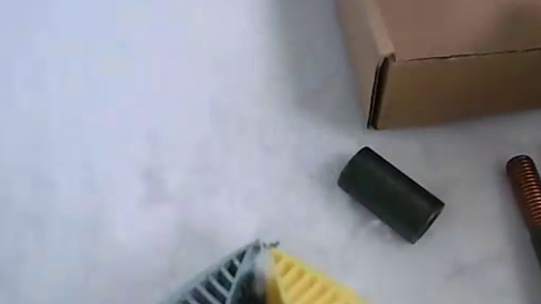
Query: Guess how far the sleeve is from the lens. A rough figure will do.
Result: 7 inches
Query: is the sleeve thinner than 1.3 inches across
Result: yes
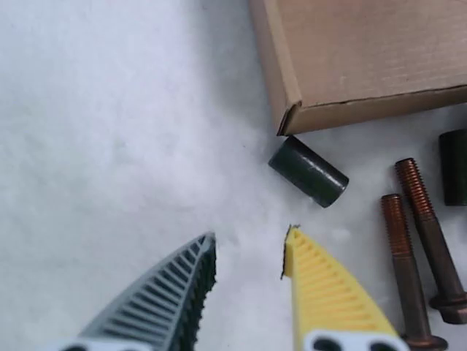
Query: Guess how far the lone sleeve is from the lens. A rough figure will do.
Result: 6 inches
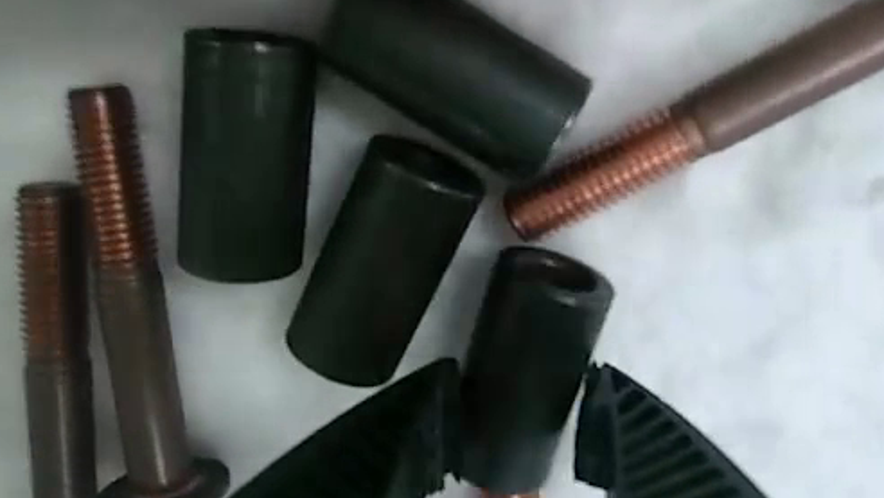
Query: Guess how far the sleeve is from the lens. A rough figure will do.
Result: 4 inches
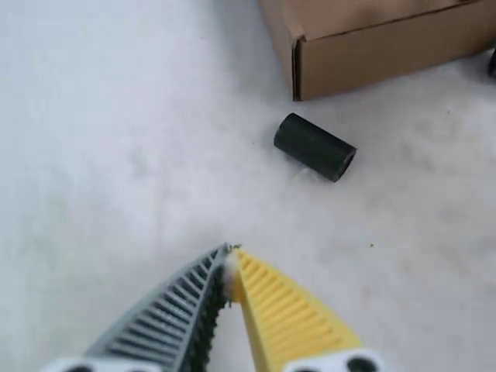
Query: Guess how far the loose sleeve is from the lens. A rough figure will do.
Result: 6 inches
